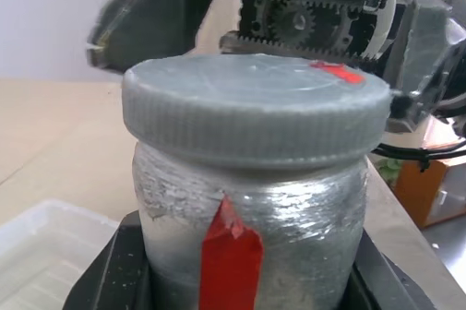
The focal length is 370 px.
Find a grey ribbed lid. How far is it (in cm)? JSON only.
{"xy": [253, 111], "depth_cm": 5.2}
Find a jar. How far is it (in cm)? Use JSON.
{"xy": [273, 134], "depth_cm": 5.2}
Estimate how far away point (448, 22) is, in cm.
9.3
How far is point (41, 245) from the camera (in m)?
0.289
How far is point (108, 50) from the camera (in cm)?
8.5
